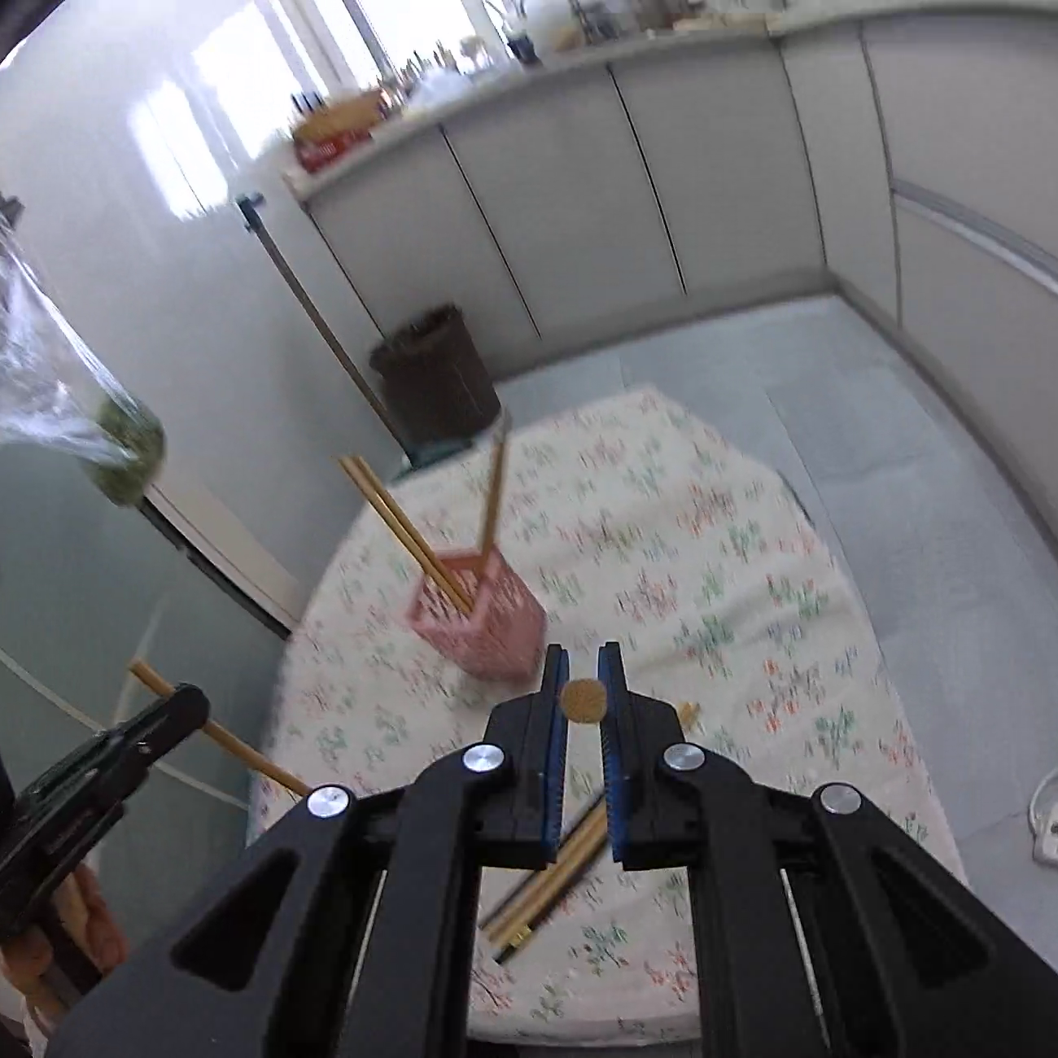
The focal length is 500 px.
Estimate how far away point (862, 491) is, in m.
0.74
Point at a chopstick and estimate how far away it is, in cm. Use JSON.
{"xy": [355, 465], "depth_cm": 39.5}
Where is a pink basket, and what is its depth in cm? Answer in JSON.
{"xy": [495, 640], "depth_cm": 38.2}
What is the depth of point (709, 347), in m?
1.17
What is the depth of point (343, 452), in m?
1.00
